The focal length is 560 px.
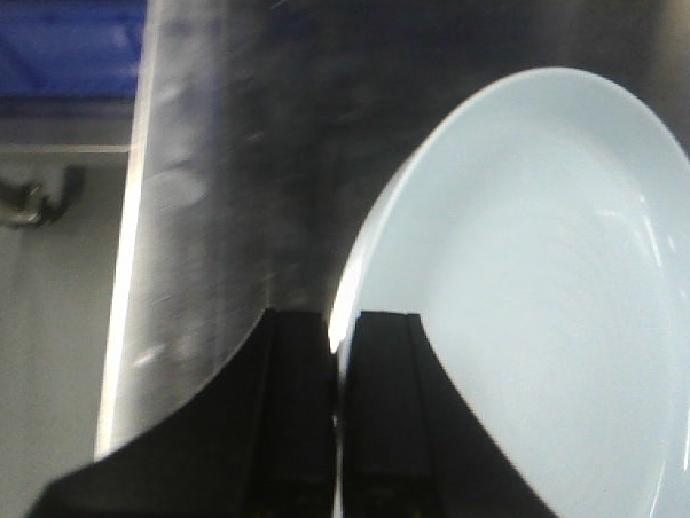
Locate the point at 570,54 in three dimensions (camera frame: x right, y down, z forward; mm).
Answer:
(100, -91, 253)

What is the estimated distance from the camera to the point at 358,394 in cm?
8.9

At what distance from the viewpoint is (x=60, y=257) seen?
1.061m

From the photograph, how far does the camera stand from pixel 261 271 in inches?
9.07

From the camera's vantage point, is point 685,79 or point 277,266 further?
point 685,79

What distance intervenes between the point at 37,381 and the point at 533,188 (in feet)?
3.504

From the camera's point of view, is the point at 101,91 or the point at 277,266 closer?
the point at 277,266

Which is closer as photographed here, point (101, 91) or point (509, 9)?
point (509, 9)

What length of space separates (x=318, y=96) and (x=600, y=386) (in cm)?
15.6

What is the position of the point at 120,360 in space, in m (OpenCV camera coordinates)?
(-0.088, 0.040, 0.223)

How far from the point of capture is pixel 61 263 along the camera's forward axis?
3.475 feet

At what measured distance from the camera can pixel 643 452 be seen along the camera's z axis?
193mm

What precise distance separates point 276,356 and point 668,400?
6.28 inches

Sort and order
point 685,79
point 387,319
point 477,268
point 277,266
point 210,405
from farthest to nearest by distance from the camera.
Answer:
point 685,79 → point 277,266 → point 477,268 → point 387,319 → point 210,405

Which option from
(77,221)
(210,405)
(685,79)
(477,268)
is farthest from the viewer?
(77,221)

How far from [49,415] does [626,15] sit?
1061 mm

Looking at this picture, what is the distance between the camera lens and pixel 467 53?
9.92 inches

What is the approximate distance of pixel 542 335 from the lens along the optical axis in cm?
17.5

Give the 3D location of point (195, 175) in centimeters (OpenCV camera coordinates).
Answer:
(-6.4, -3.5, 23.7)

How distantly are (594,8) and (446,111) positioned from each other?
0.279 ft

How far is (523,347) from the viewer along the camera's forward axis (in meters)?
0.171

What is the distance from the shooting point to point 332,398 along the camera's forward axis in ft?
0.303

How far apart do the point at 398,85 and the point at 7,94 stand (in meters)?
0.618
